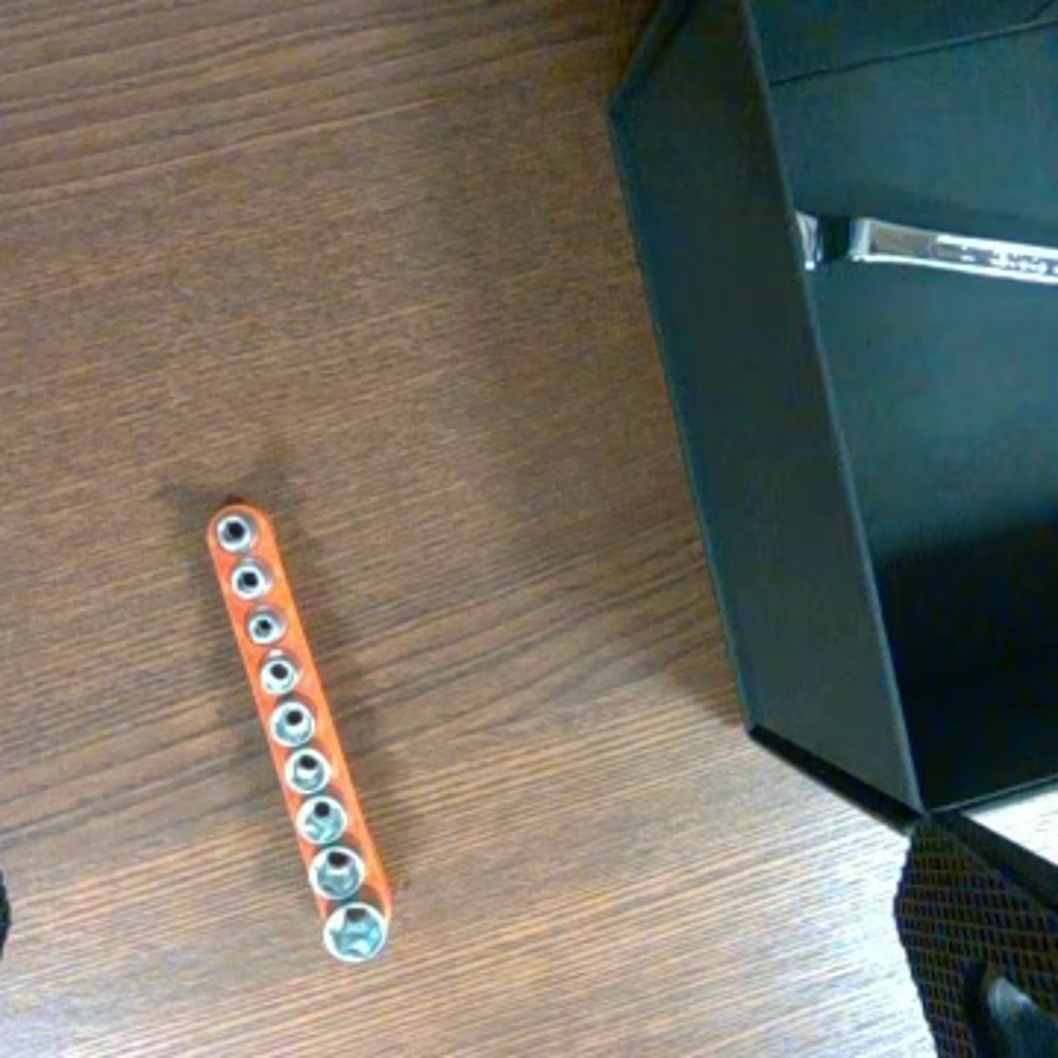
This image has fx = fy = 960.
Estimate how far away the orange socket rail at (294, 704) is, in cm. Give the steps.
Real span ~ 12.0 cm
Edge pixels: (235, 504), (369, 957)
Span in pixels = sqrt((369 - 235)**2 + (957 - 504)**2) = 472 px
Distance = focal length * real span / span in pixels = 960 * 12.0 / 472 = 24.4 cm
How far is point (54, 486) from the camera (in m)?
0.253
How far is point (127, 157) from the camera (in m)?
0.253
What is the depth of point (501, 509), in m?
0.264
